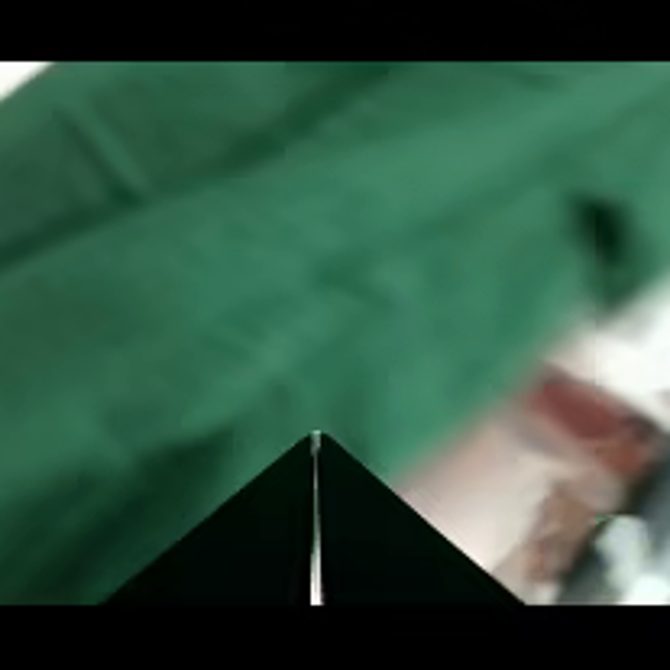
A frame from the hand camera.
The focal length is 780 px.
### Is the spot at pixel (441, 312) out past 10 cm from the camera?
Yes

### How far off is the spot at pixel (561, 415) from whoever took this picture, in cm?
Roughly 33 cm

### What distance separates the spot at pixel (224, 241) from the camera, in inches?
Roughly 7 in

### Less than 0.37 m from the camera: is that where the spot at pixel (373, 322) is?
Yes

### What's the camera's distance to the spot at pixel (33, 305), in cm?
Roughly 16 cm

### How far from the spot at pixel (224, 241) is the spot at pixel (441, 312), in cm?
Roughly 9 cm

